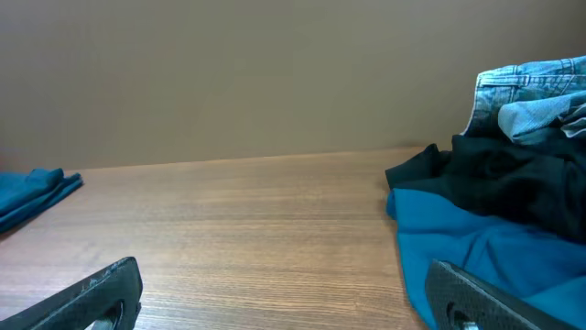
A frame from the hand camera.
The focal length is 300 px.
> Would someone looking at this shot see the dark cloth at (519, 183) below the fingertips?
no
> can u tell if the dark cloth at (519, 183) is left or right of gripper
right
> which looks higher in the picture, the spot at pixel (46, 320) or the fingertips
the fingertips
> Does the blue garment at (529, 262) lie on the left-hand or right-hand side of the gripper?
right
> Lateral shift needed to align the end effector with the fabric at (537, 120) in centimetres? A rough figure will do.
right: 26
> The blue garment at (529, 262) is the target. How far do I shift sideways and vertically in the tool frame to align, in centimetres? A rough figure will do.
right: 22 / down: 12
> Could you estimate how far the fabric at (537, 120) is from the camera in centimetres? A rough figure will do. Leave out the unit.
31
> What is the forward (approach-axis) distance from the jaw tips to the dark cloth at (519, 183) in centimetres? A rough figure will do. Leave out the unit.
18
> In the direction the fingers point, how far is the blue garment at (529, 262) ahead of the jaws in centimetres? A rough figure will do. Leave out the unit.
14
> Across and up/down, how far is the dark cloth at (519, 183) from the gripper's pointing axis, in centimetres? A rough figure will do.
right: 22 / down: 7
